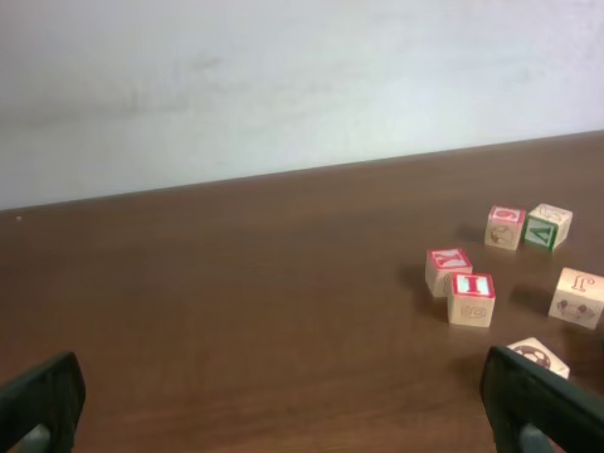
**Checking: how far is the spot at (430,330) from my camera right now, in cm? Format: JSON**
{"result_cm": 32.6}

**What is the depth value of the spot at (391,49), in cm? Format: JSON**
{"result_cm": 56.2}

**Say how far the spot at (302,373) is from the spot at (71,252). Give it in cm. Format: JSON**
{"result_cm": 33.6}

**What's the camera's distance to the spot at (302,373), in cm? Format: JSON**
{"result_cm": 30.0}

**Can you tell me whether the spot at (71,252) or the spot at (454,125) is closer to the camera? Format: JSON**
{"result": "spot at (71,252)"}

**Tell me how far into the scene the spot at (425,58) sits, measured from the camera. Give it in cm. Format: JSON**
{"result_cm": 57.3}

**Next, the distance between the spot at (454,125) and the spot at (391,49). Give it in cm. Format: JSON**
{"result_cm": 15.4}

